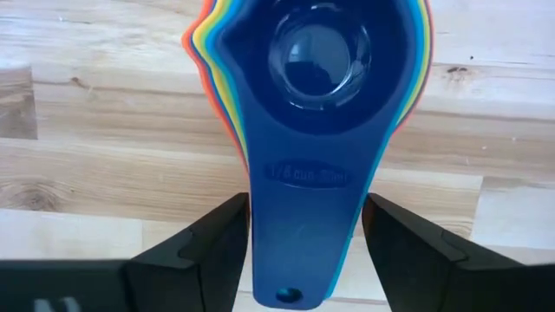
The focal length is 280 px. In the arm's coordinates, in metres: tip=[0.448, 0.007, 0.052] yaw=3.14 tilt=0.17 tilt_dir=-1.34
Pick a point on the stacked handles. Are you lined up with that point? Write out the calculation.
Stacked handles: pixel (303, 226)
Going straight down, the gripper lands at: (309, 206)
Offset right in the picture ~ -0.002 m
Offset up in the picture ~ -0.001 m
Picture right, in the arm's axes = (cos(yaw), sin(yaw)) = (cos(3.14), sin(3.14)) = (-1.000, 0.002)
Picture up, in the arm's axes = (-sin(yaw), cos(yaw)) = (-0.002, -1.000)
Move = offset right * picture right + offset up * picture up = -0.002 * (-1.000, 0.002) + (-0.001) * (-0.002, -1.000) = (0.002, 0.001) m
New position = tip + move = (0.448, 0.007) + (0.002, 0.001) = (0.450, 0.008) m
Length of the move = sqrt(0.002**2 + 0.001**2) = 0.002 m
Lined up (within 0.02 m)? 0.002 < 0.02, so yes
